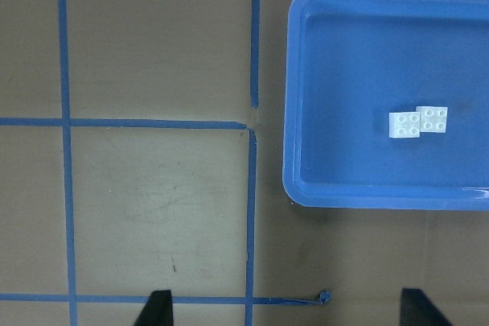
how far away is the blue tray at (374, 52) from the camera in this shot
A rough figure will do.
47 centimeters
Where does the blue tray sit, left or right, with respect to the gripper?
right
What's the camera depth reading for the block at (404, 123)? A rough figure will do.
46 centimeters
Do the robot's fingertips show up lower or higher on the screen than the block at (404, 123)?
lower
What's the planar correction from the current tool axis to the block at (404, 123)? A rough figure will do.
17 centimeters to the right / 7 centimeters up
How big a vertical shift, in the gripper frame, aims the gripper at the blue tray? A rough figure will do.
16 centimeters up
